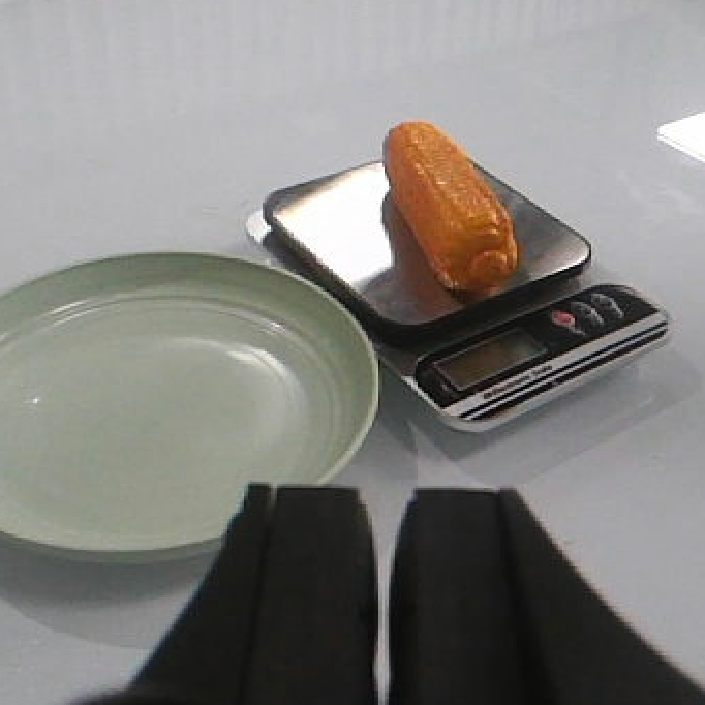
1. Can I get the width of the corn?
Close to 4.4 centimetres.
